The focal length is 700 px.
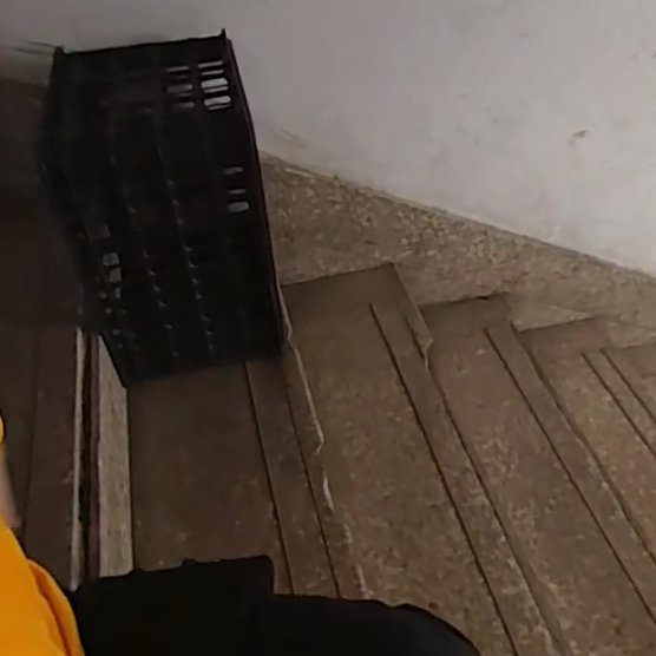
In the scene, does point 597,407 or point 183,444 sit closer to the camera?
point 183,444

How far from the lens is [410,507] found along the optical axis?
1190 mm

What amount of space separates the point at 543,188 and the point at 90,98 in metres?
1.075

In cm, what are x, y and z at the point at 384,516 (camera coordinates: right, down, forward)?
(9.5, 31.9, 118.8)

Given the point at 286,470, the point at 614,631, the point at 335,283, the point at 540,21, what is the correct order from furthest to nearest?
the point at 335,283
the point at 540,21
the point at 614,631
the point at 286,470

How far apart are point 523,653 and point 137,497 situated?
2.008 ft

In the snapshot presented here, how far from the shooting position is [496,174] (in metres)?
1.575

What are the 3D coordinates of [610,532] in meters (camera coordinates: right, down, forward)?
(0.544, 0.394, 1.349)

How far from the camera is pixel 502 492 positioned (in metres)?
1.417

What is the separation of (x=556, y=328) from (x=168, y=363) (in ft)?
4.113

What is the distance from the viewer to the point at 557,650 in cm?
102.3

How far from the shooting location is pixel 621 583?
1245mm

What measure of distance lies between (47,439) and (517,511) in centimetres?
89.8

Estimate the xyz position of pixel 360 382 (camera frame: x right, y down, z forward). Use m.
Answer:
(0.066, 0.112, 1.429)

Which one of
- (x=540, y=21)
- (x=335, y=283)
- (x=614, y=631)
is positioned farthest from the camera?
(x=335, y=283)

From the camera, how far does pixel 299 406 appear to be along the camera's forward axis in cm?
115.0

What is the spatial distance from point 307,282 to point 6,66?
2.553 feet

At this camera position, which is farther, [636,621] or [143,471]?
[636,621]

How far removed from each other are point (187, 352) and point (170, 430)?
0.133m

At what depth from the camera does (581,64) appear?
4.897 feet

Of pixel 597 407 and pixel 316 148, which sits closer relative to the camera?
pixel 316 148

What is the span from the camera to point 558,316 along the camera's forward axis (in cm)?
202.9

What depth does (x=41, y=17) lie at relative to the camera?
117.5 cm
